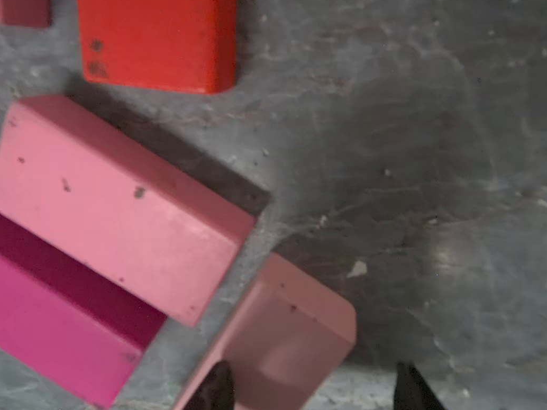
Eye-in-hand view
three-part gripper move to the light pink block at <291, 340> = 0.8 centimeters to the left; 0.8 centimeters up; 0.5 centimeters forward
the magenta block at <39, 307> offset from the fingertips along pointing direction = 1.1 centimeters
fingertip-to-magenta block at <39, 307> lateral offset = 8.0 centimeters to the left
EE vertical move in image to aim at the magenta block at <39, 307> = up
